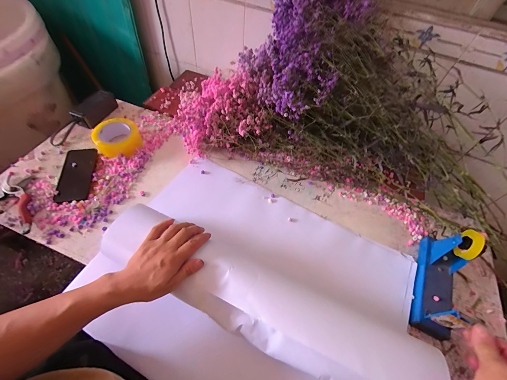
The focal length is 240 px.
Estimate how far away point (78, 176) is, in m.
0.606
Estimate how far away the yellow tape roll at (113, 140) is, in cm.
65.7
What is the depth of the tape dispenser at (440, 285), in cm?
46.9
